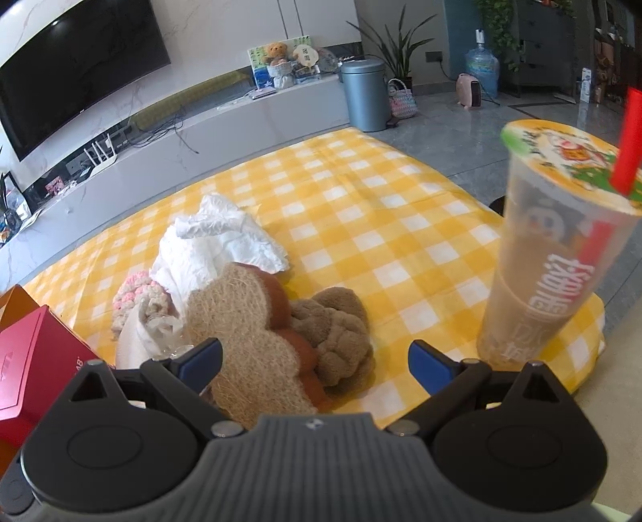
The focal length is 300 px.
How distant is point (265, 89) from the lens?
149.5 centimetres

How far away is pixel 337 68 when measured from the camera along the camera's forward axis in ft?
4.890

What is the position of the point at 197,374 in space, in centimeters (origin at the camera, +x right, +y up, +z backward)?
(-4.5, -3.9, -10.2)

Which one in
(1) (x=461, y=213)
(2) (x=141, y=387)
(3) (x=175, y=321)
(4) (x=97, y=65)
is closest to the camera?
(2) (x=141, y=387)

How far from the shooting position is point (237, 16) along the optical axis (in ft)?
3.947

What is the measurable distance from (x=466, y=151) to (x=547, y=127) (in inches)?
52.59

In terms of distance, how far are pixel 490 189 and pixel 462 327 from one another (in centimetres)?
100.9

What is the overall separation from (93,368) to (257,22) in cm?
189.8

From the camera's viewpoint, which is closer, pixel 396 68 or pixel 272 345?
pixel 272 345

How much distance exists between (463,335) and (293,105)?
1.592 m

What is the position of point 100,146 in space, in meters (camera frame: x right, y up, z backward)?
(-1.310, 0.746, -1.359)

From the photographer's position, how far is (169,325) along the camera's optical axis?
238 millimetres

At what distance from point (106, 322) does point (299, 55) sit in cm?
172.3

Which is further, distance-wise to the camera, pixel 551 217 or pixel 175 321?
pixel 175 321

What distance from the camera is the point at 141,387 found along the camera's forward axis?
7.6cm

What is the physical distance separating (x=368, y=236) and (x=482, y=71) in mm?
2233

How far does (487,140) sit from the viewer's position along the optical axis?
49.87 inches

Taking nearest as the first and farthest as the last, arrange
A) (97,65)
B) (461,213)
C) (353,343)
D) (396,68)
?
(353,343) < (461,213) < (97,65) < (396,68)

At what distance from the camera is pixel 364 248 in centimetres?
31.8

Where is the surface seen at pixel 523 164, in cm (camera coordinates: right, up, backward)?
(8.3, 4.2, -9.4)

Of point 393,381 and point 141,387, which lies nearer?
point 141,387

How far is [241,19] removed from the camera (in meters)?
1.224

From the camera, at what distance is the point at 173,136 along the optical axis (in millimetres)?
1351
